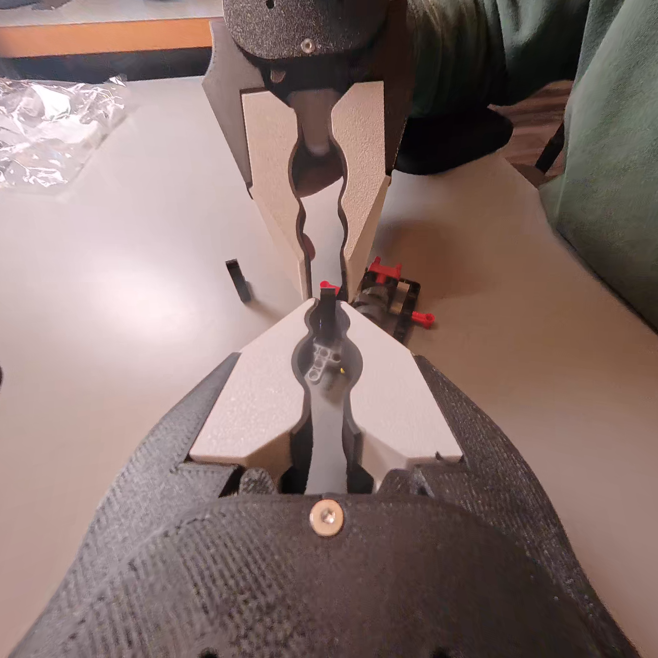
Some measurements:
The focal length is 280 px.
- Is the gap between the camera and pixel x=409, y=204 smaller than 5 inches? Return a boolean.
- False
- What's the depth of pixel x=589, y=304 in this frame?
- Around 8.4 inches.
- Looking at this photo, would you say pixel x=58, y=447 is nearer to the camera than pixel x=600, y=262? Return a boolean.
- True
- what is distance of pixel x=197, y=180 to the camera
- Around 12.0 inches.
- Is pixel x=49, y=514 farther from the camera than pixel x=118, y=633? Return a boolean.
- True
